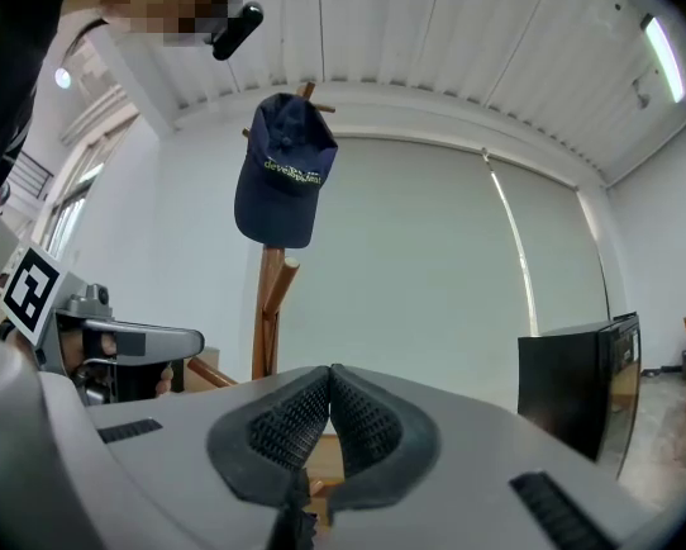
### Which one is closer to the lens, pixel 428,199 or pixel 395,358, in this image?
pixel 395,358

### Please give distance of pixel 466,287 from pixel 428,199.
about 0.645 m

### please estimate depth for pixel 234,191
about 1.024 m

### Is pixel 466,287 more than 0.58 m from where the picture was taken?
yes

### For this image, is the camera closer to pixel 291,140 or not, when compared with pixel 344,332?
yes

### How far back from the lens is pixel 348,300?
about 1.068 m

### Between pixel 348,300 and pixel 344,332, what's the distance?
about 0.176 m

